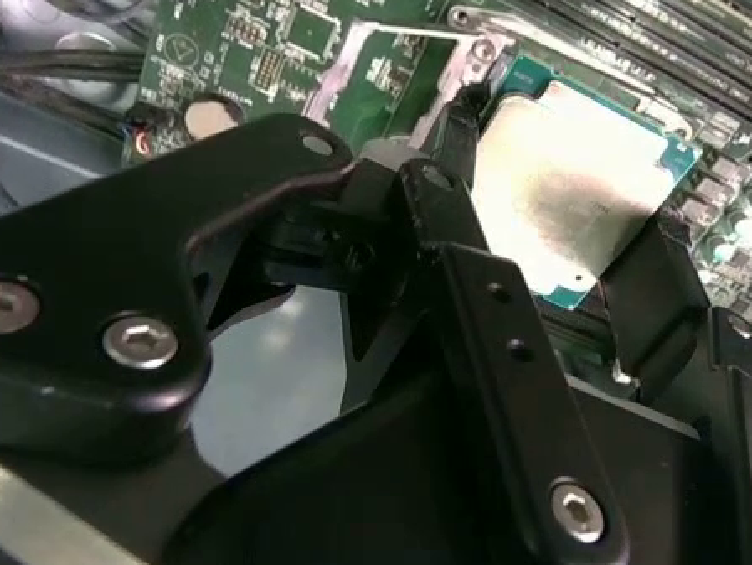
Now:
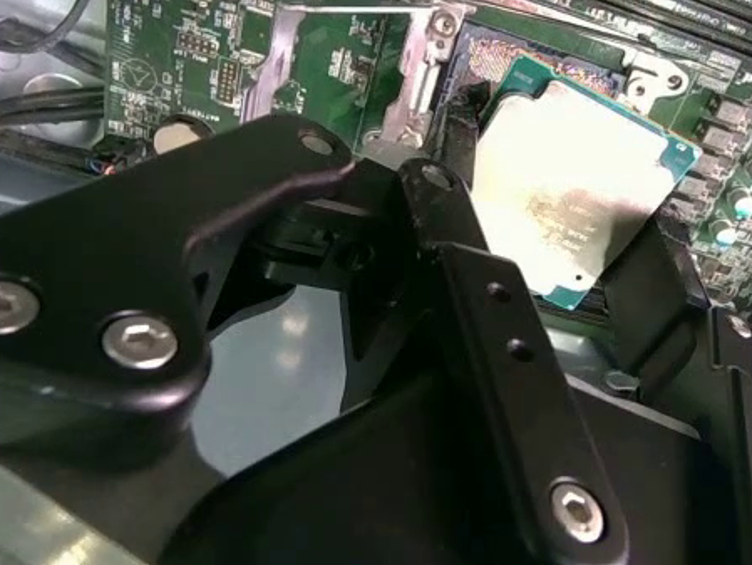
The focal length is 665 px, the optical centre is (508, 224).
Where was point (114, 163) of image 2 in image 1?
[146, 130]
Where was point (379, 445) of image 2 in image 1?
on the gripper
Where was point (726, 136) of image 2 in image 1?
[716, 188]
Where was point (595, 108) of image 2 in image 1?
moved
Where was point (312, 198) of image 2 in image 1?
on the gripper
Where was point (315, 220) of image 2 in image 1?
on the gripper
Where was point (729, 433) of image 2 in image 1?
on the gripper
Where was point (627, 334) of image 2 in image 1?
on the gripper
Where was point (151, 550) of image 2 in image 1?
on the gripper
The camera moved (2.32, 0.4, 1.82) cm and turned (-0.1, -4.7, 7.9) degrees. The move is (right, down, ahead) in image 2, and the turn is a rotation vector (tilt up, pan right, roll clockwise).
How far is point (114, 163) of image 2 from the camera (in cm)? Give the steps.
In image 1: (146, 130)
Lens distortion: small
Without the rotation = (146, 130) rotated by (0.1, 4.7, -7.9) degrees = (205, 178)
Shift in x = 205 - 114 = 91 px
Pixels from centre = 205 - 508 = -303 px
Depth = (focal length * move right - pixels from centre * move ahead) / shift = (665 * 2.32 - (-303) * 1.82) / 91 = (1542.8 - (-551.46)) / 91 = 2094.26 / 91 = 23.0 cm
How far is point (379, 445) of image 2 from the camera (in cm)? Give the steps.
In image 1: it moves with the camera, so can't triangulate
Depth ≈ 7.0 cm
